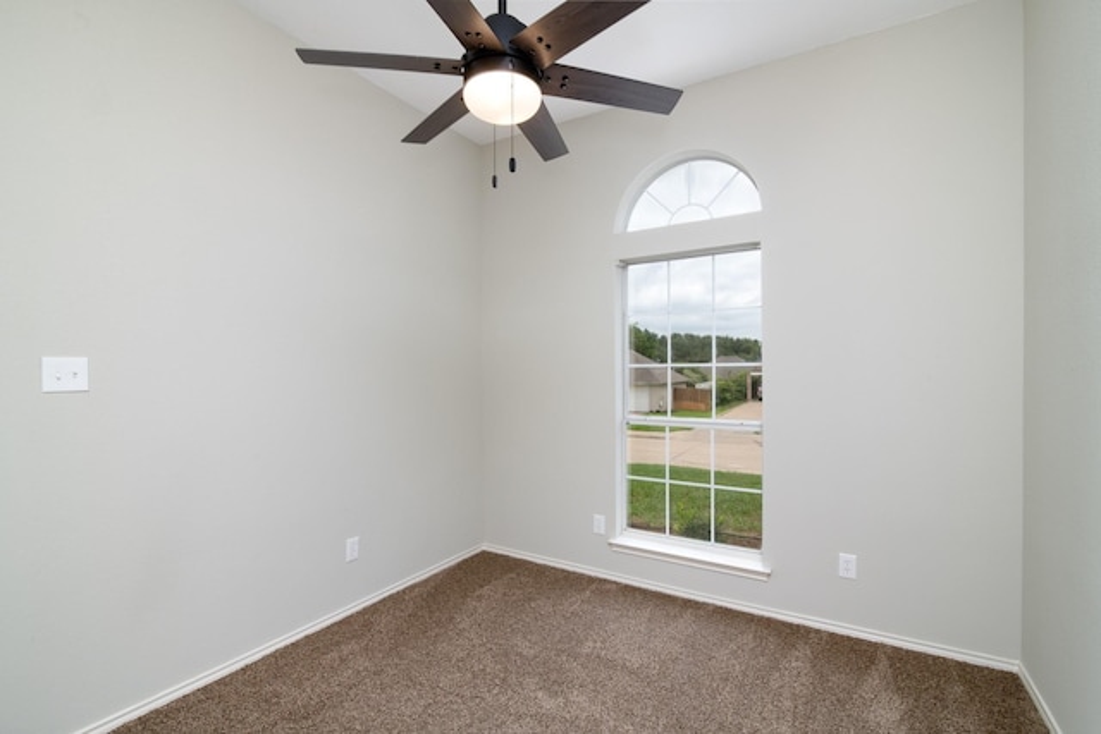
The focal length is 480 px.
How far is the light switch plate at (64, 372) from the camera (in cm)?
159.1
